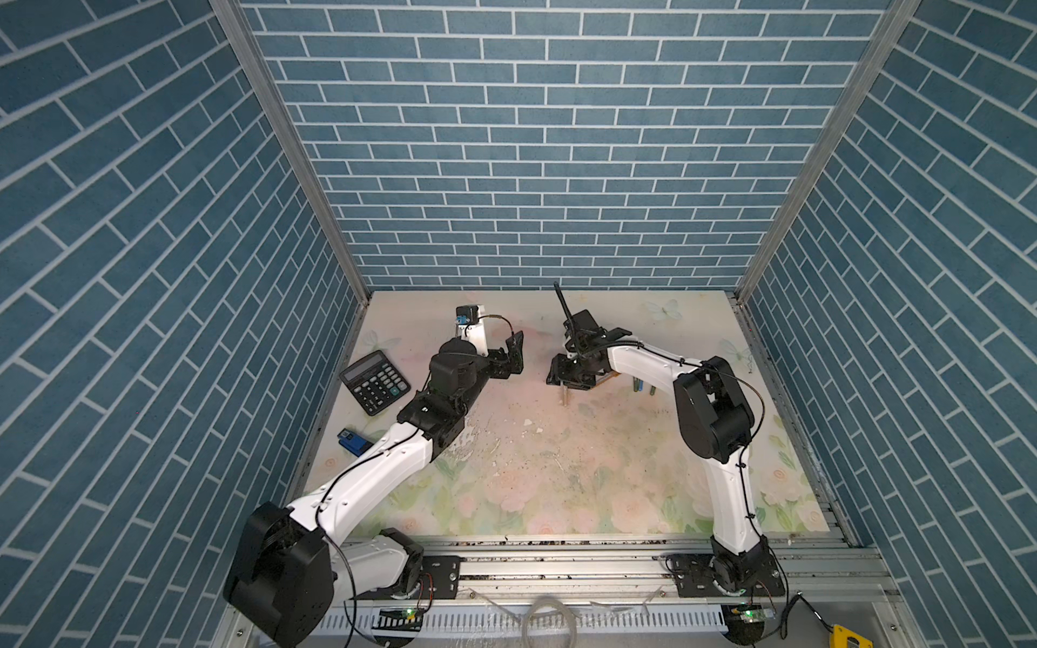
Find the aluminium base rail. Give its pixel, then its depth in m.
(551, 587), 0.747 m
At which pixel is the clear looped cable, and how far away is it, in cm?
(547, 598), 75.1 cm
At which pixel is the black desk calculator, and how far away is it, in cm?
(377, 385), 100.4 cm
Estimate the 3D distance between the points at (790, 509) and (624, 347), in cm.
52.9
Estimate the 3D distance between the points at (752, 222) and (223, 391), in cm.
126.3
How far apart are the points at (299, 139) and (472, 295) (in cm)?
57.5
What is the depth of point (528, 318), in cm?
117.4
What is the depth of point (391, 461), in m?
0.510
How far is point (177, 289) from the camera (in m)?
0.617
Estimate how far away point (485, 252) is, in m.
1.153
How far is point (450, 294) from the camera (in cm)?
124.0
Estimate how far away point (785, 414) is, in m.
1.020
